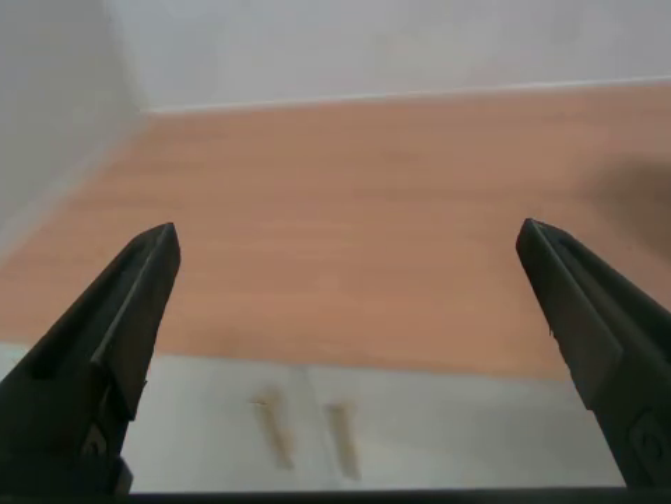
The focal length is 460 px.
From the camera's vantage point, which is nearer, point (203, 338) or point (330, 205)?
point (203, 338)

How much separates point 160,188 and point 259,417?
0.38 meters

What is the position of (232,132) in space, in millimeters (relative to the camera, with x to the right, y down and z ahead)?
(-187, -218, 824)

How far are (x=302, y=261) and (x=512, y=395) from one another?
253mm

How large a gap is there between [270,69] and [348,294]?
0.57 m

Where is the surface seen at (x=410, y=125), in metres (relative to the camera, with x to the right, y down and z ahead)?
(0.125, -0.213, 0.775)

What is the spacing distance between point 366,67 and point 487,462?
671 millimetres

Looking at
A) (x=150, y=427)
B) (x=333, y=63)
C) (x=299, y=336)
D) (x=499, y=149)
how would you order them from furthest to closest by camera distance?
1. (x=333, y=63)
2. (x=499, y=149)
3. (x=150, y=427)
4. (x=299, y=336)

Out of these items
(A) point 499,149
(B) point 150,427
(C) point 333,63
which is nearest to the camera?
(B) point 150,427

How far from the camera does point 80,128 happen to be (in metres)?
0.78

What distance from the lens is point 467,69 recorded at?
820 mm

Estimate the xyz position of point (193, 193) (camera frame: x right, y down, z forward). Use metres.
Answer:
(-0.209, -0.086, 0.664)

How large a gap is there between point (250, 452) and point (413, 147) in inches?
19.50

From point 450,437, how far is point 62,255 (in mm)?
526

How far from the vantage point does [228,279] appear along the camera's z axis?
507 millimetres

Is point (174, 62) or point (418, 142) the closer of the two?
point (418, 142)

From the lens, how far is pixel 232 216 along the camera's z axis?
60.6 cm

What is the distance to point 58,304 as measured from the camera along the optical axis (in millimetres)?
505

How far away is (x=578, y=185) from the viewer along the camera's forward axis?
0.59m

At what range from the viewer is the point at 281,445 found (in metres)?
0.56

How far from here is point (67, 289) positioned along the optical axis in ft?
1.72

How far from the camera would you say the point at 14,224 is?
650mm

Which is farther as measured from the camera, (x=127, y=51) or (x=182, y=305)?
(x=127, y=51)
